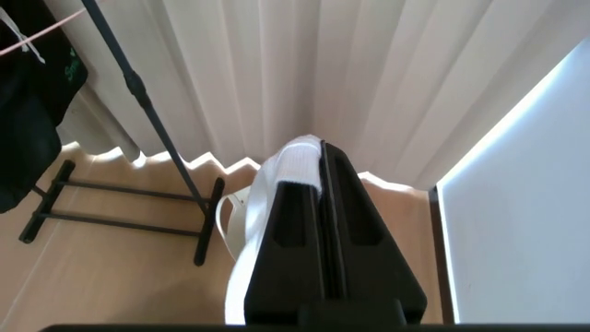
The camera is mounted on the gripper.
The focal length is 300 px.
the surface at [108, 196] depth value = 139.0 centimetres
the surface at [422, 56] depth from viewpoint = 79.2 centimetres
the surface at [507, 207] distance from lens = 88.3 centimetres
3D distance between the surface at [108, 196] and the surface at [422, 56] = 142.3 centimetres
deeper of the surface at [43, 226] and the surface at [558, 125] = the surface at [43, 226]
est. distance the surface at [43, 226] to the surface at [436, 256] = 171.9 centimetres
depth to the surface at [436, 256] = 125.6 centimetres
